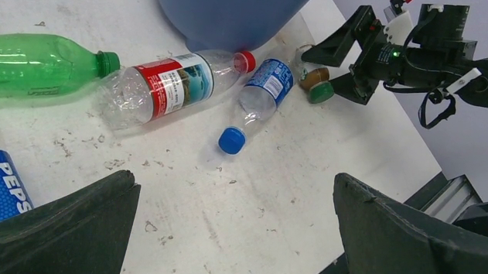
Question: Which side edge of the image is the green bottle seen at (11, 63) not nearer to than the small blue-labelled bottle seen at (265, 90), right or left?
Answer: right

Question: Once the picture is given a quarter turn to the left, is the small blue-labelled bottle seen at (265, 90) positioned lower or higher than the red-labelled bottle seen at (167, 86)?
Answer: higher

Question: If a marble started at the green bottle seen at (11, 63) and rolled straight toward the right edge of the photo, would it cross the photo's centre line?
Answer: yes

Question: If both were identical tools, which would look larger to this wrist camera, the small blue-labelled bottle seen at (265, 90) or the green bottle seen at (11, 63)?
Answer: the green bottle

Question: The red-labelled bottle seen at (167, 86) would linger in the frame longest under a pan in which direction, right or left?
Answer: left

